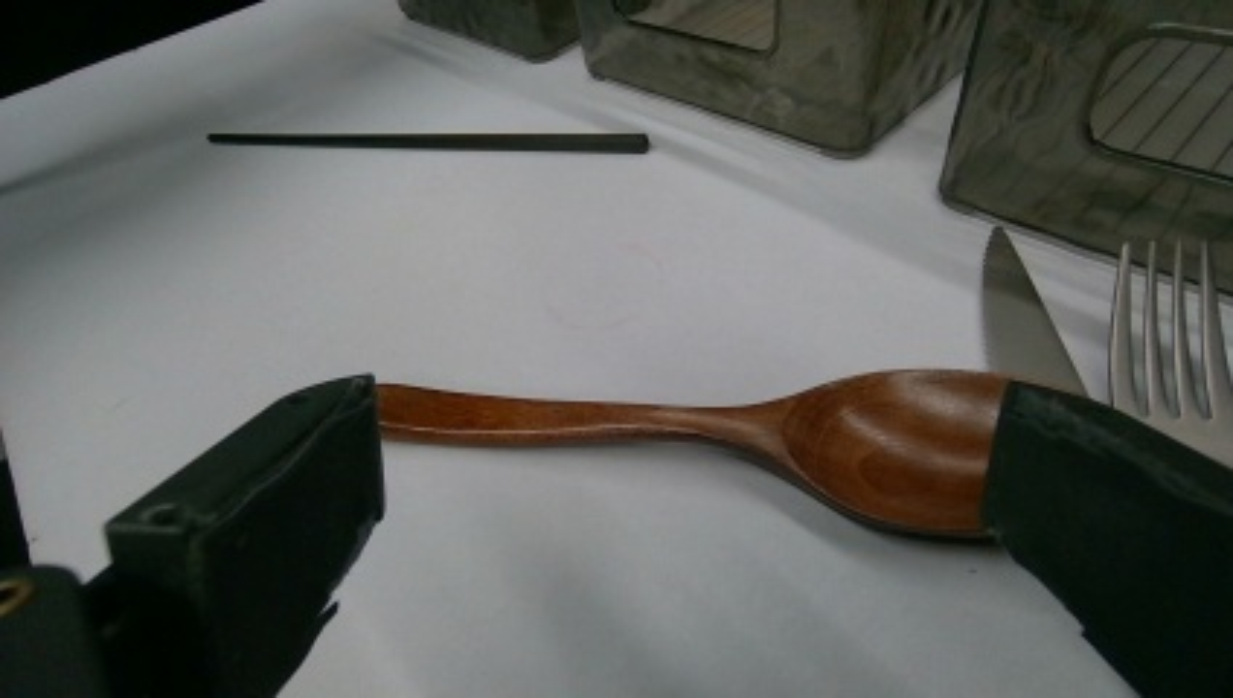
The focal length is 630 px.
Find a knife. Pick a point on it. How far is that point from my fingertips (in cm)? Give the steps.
Where the fingertips would meet: pixel (665, 385), depth ≈ 11.2 cm
Knife: pixel (1019, 312), depth ≈ 16.7 cm
Forward = object depth - fingertip depth = 16.7 - 11.2 = 5.5 cm
Right of the fingertips ≈ 9.8 cm
Down from the fingertips ≈ -1.6 cm
Distance = sqrt(forward^2 + right^2 + down^2) = sqrt(5.5^2 + 9.8^2 + (-1.6)^2) = 11.4 cm
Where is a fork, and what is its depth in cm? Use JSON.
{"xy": [1205, 431], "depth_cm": 13.5}
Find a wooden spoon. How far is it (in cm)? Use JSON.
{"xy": [699, 428], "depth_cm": 15.1}
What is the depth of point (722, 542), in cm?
14.1
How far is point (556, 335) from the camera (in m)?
0.192
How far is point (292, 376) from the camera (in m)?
0.201
